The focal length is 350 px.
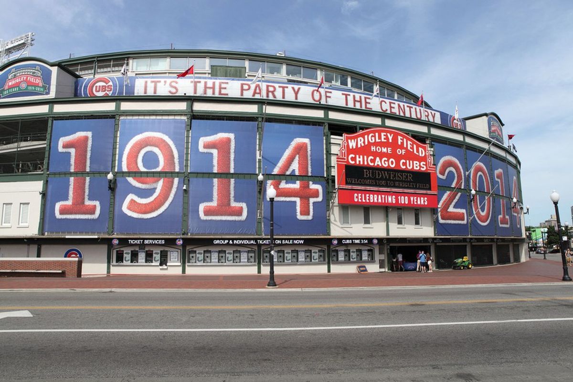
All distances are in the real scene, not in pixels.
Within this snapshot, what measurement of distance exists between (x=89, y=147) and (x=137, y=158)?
3902 millimetres

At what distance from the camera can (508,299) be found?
1414 cm

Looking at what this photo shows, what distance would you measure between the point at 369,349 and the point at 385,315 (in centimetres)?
367

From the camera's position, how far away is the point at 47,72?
29375mm

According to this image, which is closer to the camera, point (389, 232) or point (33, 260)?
point (33, 260)

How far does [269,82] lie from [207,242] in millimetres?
14338

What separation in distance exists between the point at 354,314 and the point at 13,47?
82988 millimetres

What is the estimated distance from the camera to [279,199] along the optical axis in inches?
1086

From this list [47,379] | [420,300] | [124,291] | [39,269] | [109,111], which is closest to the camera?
[47,379]

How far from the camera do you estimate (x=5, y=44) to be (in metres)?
66.9

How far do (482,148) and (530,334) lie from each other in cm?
3426

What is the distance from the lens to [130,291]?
17047 mm

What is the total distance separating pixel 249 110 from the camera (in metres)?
28.4

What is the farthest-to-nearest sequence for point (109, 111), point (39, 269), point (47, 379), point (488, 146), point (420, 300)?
1. point (488, 146)
2. point (109, 111)
3. point (39, 269)
4. point (420, 300)
5. point (47, 379)

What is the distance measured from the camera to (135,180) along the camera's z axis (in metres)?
26.7

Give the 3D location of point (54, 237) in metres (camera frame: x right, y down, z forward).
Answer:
(-16.94, 3.39, 25.81)

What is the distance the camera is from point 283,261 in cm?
2761

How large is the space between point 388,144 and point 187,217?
1764cm

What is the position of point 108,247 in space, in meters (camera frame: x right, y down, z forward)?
(-13.31, 4.19, 26.42)

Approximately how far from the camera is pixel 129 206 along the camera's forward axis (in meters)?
26.4

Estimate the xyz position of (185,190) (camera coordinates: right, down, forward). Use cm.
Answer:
(-765, -5, 2669)

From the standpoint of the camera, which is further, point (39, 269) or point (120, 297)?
point (39, 269)

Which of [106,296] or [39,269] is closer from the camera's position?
[106,296]
